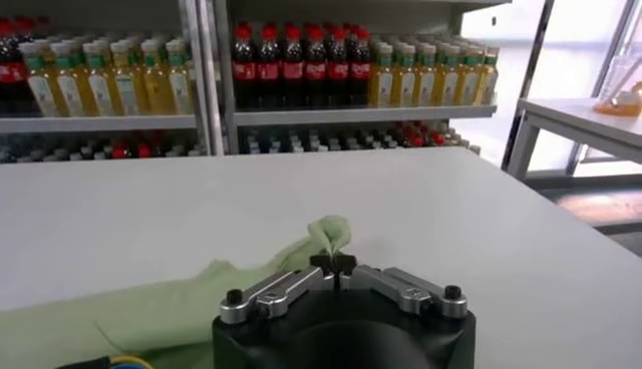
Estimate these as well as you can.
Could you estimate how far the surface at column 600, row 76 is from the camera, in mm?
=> Looks like 1846 mm.
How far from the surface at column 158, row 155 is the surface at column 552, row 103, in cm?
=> approx 120.6 cm
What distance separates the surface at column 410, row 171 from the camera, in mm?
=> 484 mm.
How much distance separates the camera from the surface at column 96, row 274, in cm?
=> Looks like 27.6 cm.
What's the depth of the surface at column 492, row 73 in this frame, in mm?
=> Roughly 1090 mm from the viewpoint.
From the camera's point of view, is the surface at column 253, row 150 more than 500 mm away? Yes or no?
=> yes
